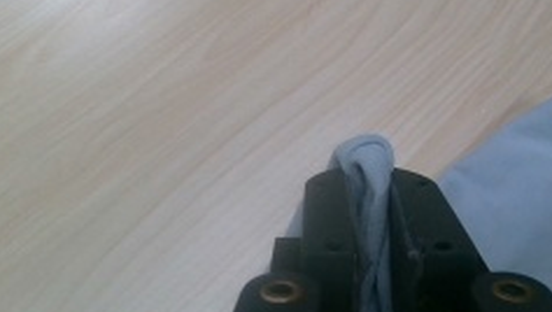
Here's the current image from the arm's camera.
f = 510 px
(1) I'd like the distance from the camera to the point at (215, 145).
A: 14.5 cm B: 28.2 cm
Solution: B: 28.2 cm
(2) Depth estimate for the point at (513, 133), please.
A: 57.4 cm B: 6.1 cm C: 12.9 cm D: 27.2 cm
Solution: D: 27.2 cm
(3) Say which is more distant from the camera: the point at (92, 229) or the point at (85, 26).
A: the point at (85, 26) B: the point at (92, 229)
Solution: A: the point at (85, 26)
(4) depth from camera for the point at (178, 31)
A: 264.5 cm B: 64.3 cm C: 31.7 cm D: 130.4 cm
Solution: C: 31.7 cm
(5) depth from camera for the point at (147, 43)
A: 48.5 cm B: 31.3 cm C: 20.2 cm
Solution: B: 31.3 cm
